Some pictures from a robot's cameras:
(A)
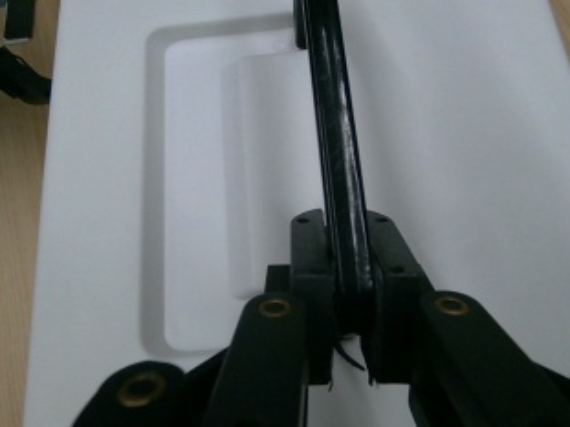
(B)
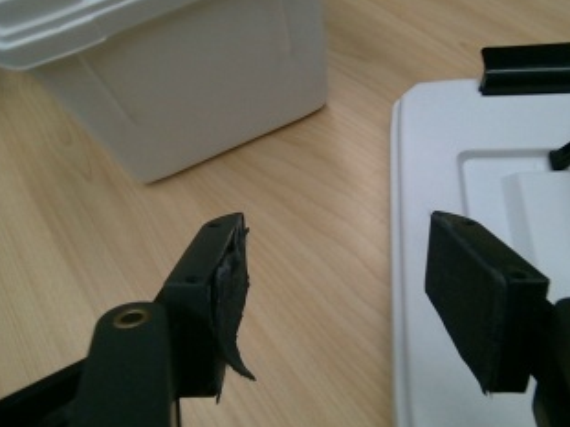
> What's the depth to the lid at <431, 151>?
235 mm
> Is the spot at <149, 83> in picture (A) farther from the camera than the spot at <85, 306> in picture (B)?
nope
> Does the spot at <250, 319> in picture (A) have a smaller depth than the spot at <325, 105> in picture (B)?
yep
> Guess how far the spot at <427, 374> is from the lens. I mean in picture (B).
181 mm
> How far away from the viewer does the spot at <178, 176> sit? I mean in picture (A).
164 mm
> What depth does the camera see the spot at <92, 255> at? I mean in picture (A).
143 mm
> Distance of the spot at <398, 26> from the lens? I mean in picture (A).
165 mm
